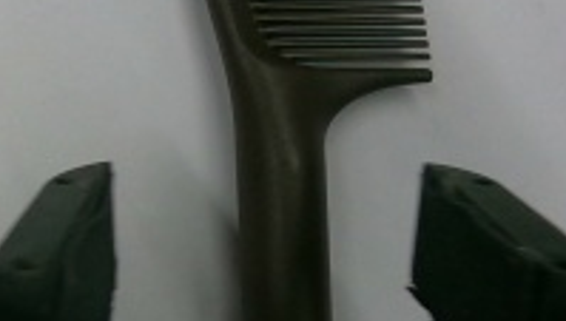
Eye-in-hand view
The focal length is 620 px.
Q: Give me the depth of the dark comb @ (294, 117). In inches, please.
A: 4.9
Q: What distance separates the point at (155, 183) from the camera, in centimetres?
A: 13.3
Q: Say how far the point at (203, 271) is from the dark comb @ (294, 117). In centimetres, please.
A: 4.0
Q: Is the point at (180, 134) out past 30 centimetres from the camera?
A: No.
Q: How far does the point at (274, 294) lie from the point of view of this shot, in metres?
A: 0.109
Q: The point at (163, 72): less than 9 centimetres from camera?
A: No.
